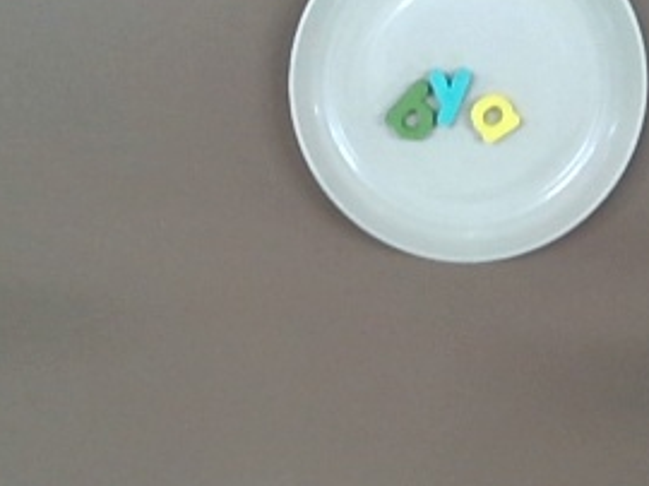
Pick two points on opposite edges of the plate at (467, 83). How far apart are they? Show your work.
Actual size ~ 19.8 cm
Endpoints: (289, 83), (645, 83)
Apparent size = 645 - 289 = 356 px
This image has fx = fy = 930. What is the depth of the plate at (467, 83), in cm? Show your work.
Distance = focal length * actual size / apparent size = 930 * 19.8 / 356 = 51.7 cm
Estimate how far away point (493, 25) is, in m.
0.528
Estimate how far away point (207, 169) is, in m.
0.555
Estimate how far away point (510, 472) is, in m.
0.590
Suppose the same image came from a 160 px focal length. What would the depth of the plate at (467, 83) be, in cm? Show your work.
Distance = focal length * actual size / apparent size = 160 * 19.8 / 356 = 8.9 cm
